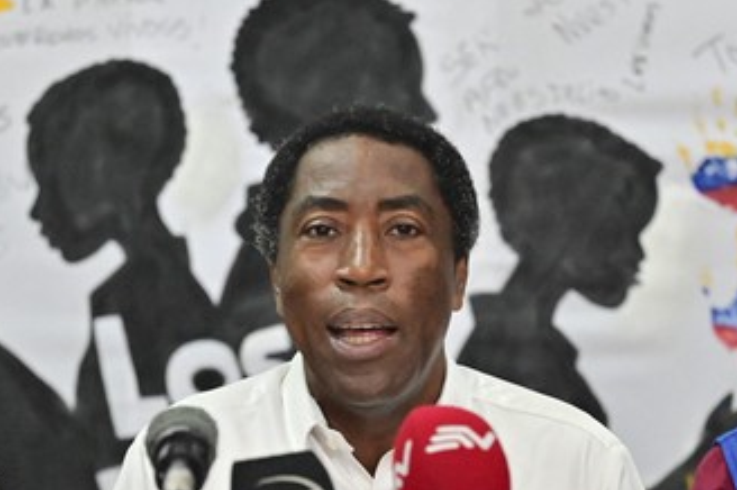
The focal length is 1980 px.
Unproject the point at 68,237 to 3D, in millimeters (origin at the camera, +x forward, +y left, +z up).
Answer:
(3996, 605, 16)

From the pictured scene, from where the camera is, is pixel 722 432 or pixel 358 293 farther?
pixel 722 432

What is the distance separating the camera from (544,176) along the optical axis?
4001 mm

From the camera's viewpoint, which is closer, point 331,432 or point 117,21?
point 331,432

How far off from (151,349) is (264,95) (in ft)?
1.84

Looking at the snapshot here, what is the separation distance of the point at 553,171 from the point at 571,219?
10 cm

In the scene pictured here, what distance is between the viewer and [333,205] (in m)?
3.43

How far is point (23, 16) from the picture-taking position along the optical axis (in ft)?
13.2

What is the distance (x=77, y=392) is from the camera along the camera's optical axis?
397cm

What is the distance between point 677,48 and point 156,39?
1.05 meters

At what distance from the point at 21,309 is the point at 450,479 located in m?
2.21

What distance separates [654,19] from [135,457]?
1447 mm

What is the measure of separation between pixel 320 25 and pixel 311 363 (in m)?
0.88

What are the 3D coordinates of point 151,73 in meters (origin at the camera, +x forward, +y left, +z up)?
(4.02, 0.44, 0.35)

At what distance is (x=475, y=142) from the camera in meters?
4.00

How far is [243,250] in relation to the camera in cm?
400

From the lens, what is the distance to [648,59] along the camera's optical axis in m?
4.03

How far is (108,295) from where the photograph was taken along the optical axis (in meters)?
3.98

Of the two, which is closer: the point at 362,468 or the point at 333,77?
the point at 362,468

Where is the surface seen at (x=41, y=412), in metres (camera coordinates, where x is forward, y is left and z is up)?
(3.96, 0.66, -0.34)

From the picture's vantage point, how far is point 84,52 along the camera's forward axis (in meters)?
4.02
